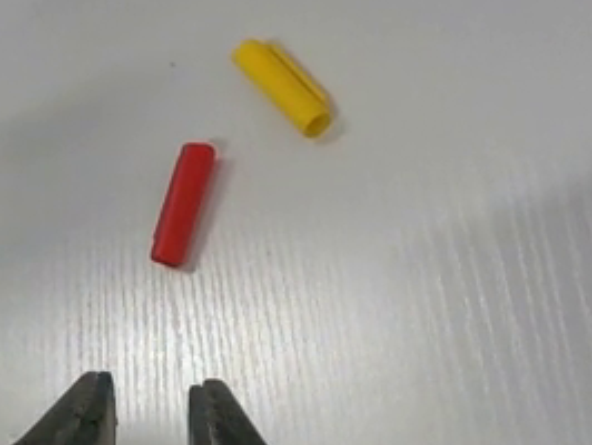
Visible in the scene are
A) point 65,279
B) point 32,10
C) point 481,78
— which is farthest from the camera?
point 32,10

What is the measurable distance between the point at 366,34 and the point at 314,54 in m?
0.02

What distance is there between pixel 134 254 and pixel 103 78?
7.5cm

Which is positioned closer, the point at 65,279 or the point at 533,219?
the point at 533,219

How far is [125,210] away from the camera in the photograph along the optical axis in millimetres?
307

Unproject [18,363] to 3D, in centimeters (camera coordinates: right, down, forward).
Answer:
(-9.9, 5.0, 30.1)

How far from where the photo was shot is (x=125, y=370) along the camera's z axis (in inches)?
11.23

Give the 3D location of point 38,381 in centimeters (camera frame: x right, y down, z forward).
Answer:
(-9.0, 5.6, 29.6)

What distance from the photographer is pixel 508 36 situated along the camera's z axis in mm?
278

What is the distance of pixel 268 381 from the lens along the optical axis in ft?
0.88

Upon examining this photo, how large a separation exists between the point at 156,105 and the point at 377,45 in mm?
81

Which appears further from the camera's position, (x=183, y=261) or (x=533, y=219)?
(x=183, y=261)

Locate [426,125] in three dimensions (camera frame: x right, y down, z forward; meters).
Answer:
(0.039, -0.029, 0.278)

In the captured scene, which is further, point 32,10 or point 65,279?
point 32,10

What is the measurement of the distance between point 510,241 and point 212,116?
111 mm

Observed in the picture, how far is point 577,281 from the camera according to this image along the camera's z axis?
0.25 metres

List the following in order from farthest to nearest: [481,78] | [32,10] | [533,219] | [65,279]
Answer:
[32,10] → [65,279] → [481,78] → [533,219]

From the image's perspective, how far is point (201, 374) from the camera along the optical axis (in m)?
0.28

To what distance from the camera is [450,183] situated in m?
0.27

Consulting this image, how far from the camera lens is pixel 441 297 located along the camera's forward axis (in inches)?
10.14

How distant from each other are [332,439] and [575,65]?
5.07 inches

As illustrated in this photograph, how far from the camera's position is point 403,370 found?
0.25 meters

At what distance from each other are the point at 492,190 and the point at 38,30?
0.20 meters
